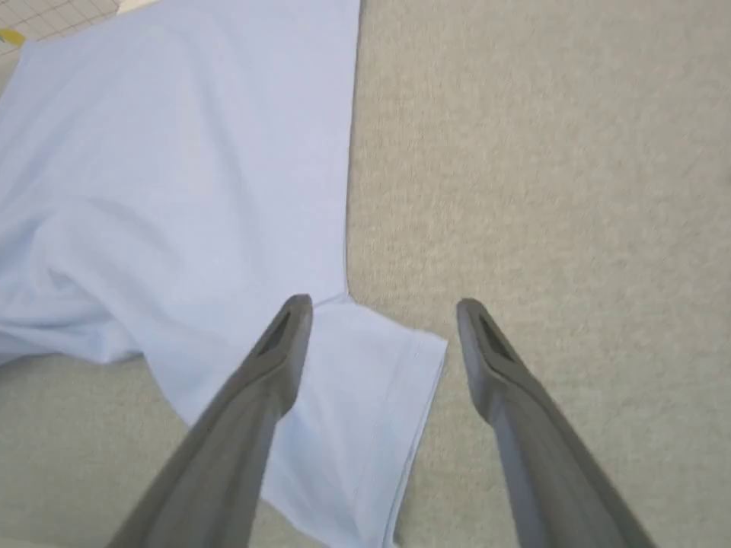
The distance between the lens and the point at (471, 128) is 0.227 m.
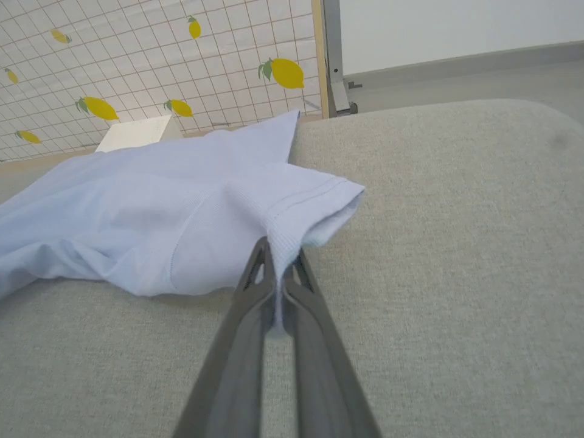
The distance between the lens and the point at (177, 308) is 0.243 m.
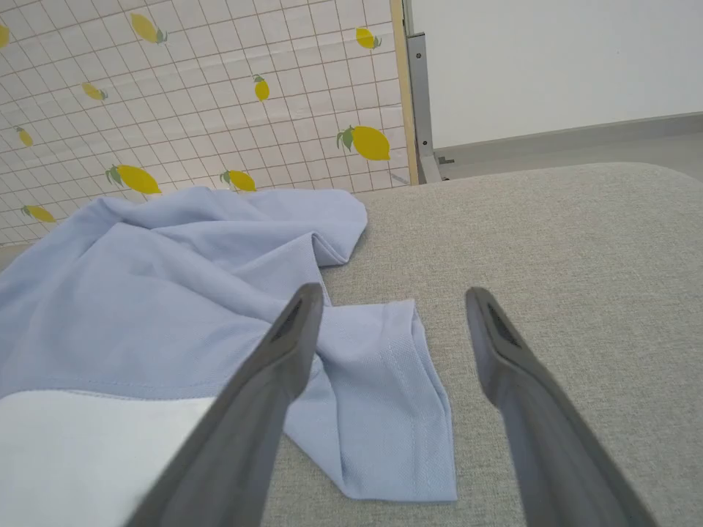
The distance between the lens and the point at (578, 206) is 0.305 m.
